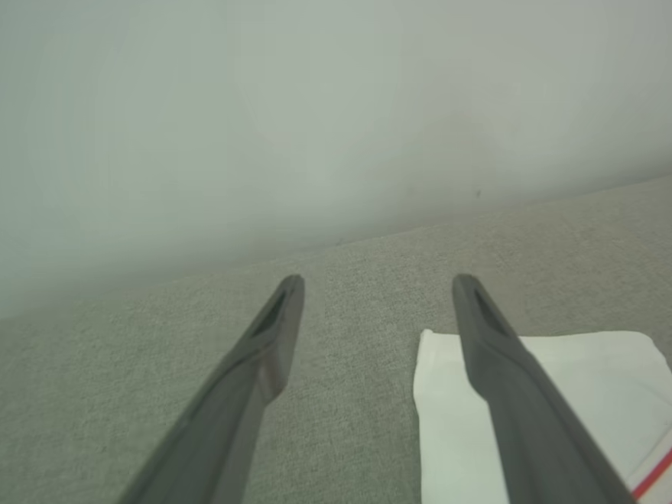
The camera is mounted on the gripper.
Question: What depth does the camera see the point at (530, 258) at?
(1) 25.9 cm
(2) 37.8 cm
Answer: (1)

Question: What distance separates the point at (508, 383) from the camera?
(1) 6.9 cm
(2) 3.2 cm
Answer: (1)

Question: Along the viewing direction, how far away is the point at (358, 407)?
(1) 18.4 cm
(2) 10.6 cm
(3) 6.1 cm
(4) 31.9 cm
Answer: (1)

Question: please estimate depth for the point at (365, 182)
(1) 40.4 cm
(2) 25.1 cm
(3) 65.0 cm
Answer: (1)

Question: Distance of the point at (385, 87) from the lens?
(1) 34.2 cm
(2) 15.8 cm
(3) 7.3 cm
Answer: (1)

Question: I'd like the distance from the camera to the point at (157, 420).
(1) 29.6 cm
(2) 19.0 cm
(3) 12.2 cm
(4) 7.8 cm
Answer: (2)

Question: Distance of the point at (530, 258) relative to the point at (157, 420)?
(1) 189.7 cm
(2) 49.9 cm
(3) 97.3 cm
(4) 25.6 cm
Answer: (4)

